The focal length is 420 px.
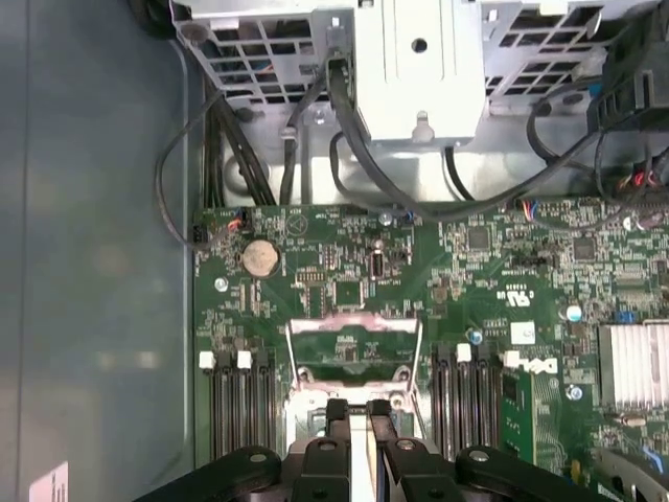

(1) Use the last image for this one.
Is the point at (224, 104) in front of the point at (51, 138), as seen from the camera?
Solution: nope
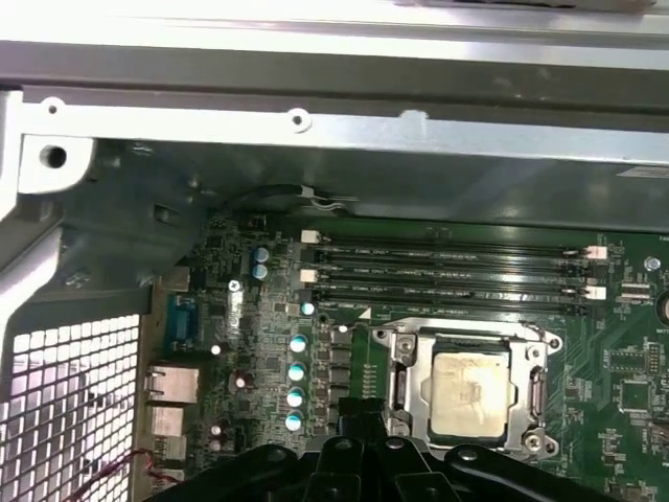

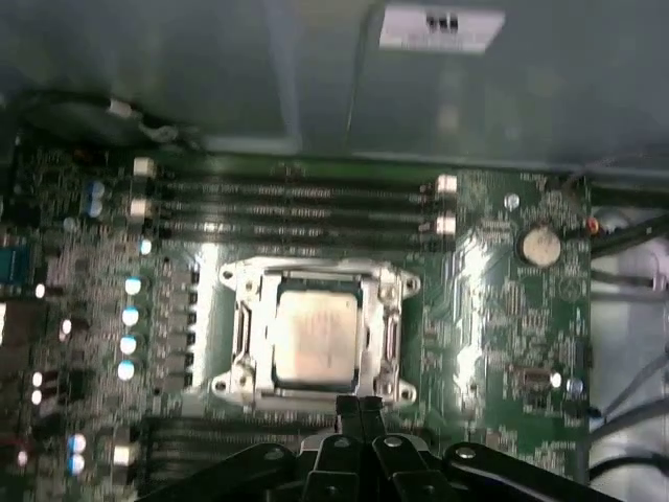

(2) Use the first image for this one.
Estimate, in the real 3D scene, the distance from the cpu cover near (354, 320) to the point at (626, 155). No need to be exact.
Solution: About 19 cm apart.
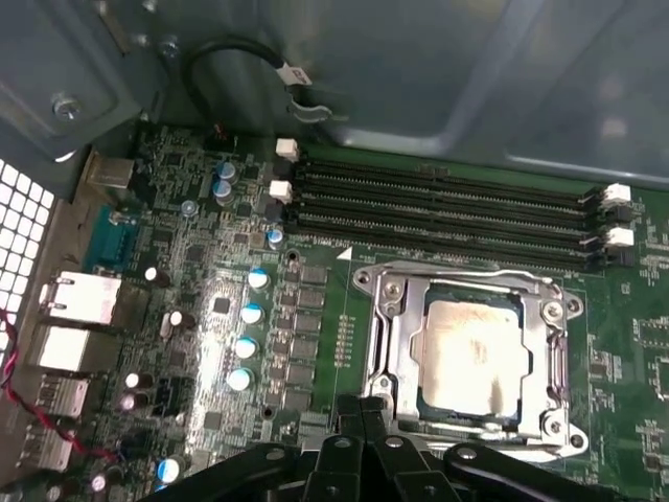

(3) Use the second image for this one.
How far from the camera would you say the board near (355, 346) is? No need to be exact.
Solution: 23 cm or so.
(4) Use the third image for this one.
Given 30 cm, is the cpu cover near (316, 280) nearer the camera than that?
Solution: yep
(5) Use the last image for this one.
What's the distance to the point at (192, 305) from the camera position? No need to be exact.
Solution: The camera is 18 cm from the point at (192, 305).
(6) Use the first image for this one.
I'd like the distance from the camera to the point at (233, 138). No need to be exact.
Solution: Maybe 25 cm.
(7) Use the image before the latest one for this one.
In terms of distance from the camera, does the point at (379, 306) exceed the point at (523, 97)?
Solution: yep
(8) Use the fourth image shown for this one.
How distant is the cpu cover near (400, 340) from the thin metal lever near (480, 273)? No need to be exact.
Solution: Close to 5 cm.
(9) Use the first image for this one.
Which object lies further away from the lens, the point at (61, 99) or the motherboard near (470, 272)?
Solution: That would be the motherboard near (470, 272).
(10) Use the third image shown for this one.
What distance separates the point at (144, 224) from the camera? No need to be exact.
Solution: I'd estimate 20 cm.
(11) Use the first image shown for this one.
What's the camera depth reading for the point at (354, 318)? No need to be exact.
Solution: It's roughly 23 cm from the lens.
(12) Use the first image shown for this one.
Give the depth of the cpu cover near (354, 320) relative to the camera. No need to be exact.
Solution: The camera is 23 cm from the cpu cover near (354, 320).
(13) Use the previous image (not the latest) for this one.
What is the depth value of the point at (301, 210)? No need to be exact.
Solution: I'd estimate 21 cm.
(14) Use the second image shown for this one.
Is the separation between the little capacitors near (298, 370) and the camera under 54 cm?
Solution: yep
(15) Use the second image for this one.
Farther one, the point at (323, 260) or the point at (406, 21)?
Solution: The point at (406, 21) is further away.
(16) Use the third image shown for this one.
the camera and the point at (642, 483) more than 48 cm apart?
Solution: nope
